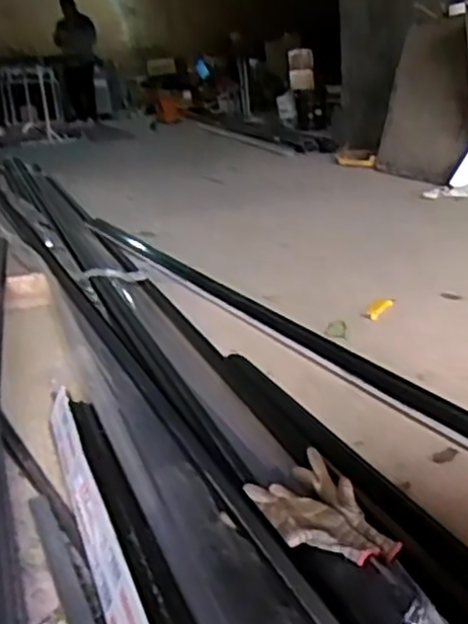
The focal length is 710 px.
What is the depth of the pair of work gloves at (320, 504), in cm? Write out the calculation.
Endpoints: (306, 452), (393, 560)
Actual span ~ 17.2 cm
Apparent span = sqrt((393 - 306)**2 + (560 - 452)**2) = 139 px
Depth = focal length * actual span / apparent span = 710 * 17.2 / 139 = 87.9 cm
